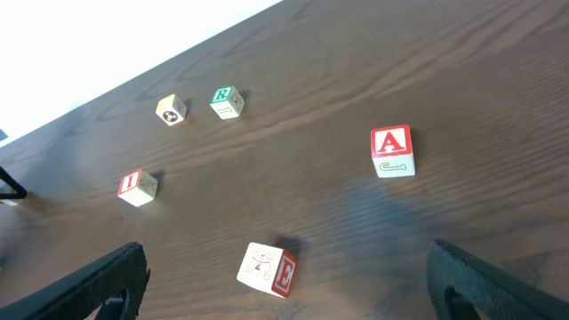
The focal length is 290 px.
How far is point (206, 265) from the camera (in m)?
0.267
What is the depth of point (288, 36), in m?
0.453
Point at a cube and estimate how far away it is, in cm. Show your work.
Location: (392, 148)
Edge pixels: (388, 127), (395, 176)
Size in the image = sqrt((395 - 388)^2 + (176 - 127)^2) = 49 px
Physical size: about 4.0 cm
Depth = focal length * physical size / size in the image = 290 * 4.0 / 49 = 23.7 cm
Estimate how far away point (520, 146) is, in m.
0.211
